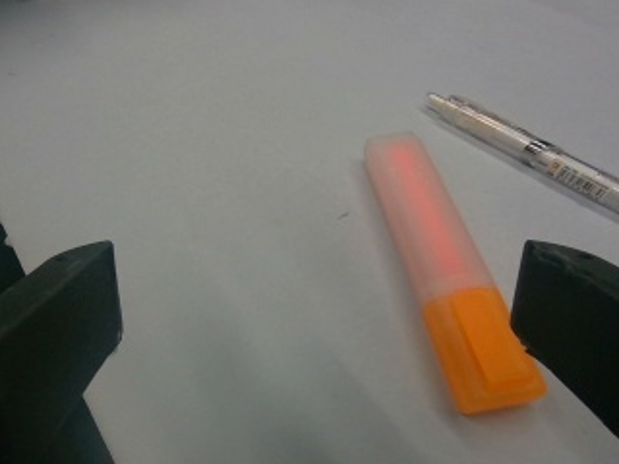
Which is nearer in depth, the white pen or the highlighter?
the highlighter
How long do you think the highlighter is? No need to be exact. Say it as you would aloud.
twelve centimetres
